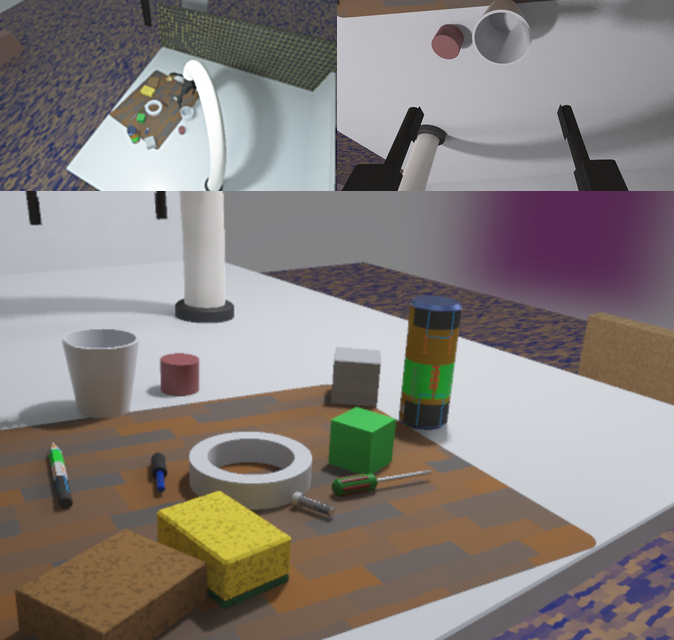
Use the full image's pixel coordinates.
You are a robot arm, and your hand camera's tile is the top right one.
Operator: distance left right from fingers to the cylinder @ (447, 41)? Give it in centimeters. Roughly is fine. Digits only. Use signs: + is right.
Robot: -7
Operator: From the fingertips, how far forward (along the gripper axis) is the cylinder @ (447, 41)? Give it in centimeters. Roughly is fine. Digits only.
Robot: 16
